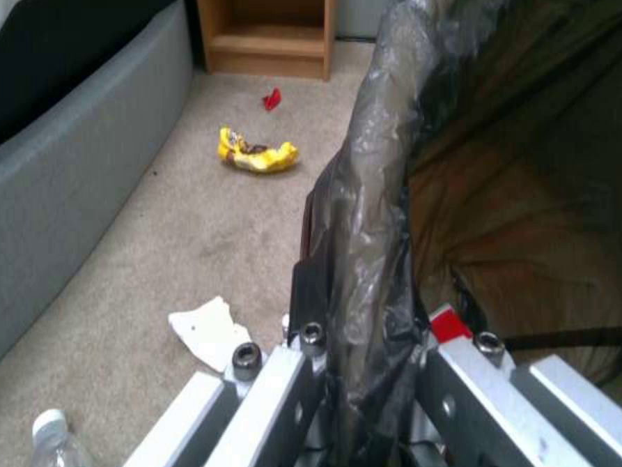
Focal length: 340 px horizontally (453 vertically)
Compute the depth of the point at 7,170 in camera coordinates. Give it in m. No need to be exact.
About 0.43 m.
How far from the point at 136,129 is the point at 45,369, in m? No need to be exact.
Somewhere around 0.38 m.
Does the point at 136,129 or the point at 4,189 sit farther from the camera?
The point at 136,129 is deeper.
Please report the distance between the lens and the point at 198,276. Give it in m. No need to be exact.
The depth is 0.57 m.
Estimate the real-world distance between the point at 7,170 and the point at 216,65. Give it in m. No need to be exact.
Best guess: 0.74 m.
Could you work out the distance between the point at 1,189 and the point at 198,276, in m? No need to be exact.
The distance is about 0.26 m.
What's the camera depth reading for the point at 216,65, in m? No need to be exact.
It's roughly 1.08 m from the lens.
